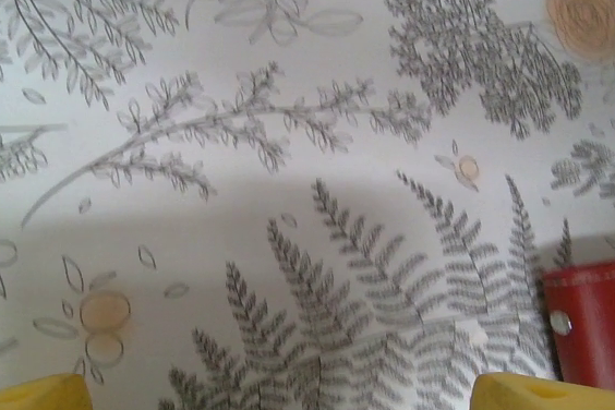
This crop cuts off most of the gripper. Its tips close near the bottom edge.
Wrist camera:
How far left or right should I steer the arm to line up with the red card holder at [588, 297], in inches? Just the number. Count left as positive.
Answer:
-3.7
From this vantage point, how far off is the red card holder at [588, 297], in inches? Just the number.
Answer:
5.2
